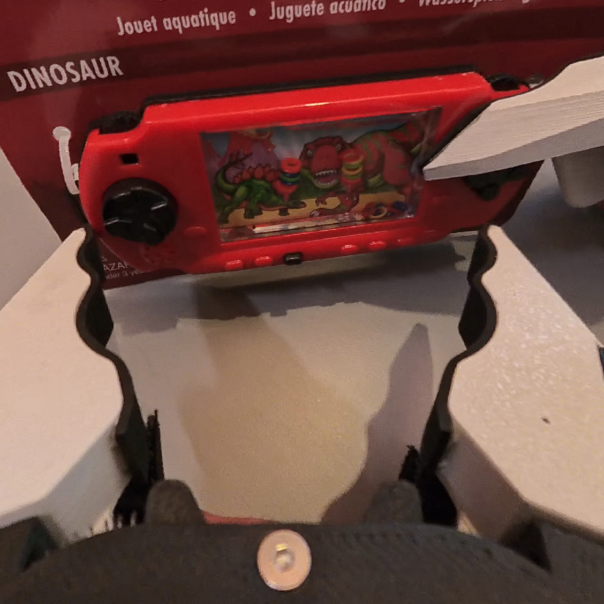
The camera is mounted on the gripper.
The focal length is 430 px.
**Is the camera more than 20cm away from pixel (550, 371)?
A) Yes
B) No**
B

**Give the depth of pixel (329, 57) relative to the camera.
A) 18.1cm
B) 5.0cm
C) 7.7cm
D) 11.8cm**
D

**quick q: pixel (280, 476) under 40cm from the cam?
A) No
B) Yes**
B

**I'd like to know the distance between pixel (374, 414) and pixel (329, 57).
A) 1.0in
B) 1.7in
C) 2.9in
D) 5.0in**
D

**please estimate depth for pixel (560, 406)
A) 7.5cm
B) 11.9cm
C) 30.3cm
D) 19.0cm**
A

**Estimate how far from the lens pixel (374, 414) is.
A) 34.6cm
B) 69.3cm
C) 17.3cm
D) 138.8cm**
C

